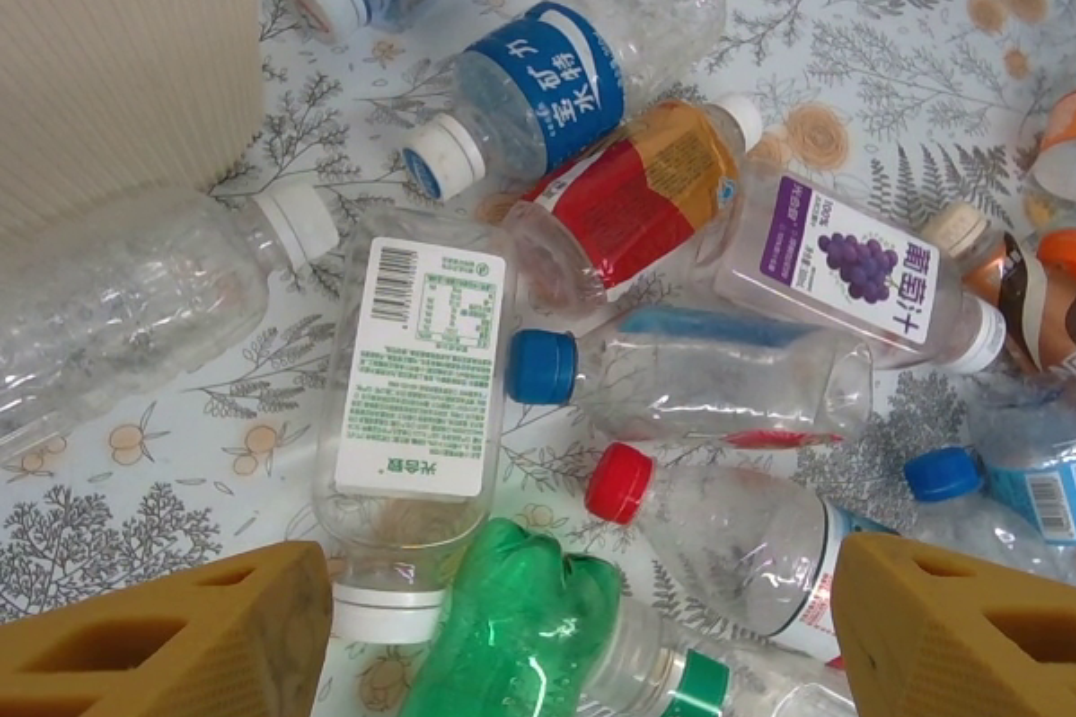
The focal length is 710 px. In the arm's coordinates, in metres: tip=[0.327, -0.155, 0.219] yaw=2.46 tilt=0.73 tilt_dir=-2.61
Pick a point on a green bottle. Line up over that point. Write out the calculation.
Green bottle: pixel (512, 633)
Spot straight below the gripper: (441, 514)
Gap right in the picture ≈ 0.025 m
Gap up in the picture ≈ -0.040 m
Picture right, in the arm's axes = (cos(yaw), sin(yaw)) = (cos(2.46), sin(2.46)) = (-0.777, 0.630)
Picture up, in the arm's axes = (-sin(yaw), cos(yaw)) = (-0.630, -0.777)
Move = gap right × picture right + gap up × picture up = 0.025 × (-0.777, 0.630) + (-0.040) × (-0.630, -0.777) = (0.006, 0.047) m
Goal = tip + move = (0.327, -0.155) + (0.006, 0.047) = (0.333, -0.108) m
Distance to move = √(0.006² + 0.047²) = 0.047 m
Already lined up (within 0.02 m)? 0.047 ≥ 0.02, so no
